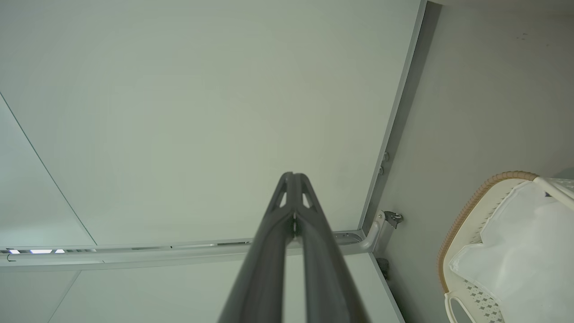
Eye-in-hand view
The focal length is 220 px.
**Question:** Please compute the straight-line distance between the spot at (158, 236) and the spot at (404, 169).
A: 214.7 inches
B: 69.8 inches
C: 122.4 inches
D: 39.8 inches
**Answer:** D

**Question:** Which is farther out, the spot at (158, 236) or the spot at (254, 33)?
A: the spot at (254, 33)
B: the spot at (158, 236)
**Answer:** B

**Question:** the spot at (404, 169) further from lens than the spot at (491, 287)
A: No
B: Yes
**Answer:** B

**Question:** Is it the spot at (387, 172) or the spot at (346, 89) that's farther from the camera?
A: the spot at (346, 89)
B: the spot at (387, 172)
**Answer:** B

**Question:** What depth does the camera see the spot at (454, 202) at?
A: 22.7 inches
B: 35.8 inches
**Answer:** A

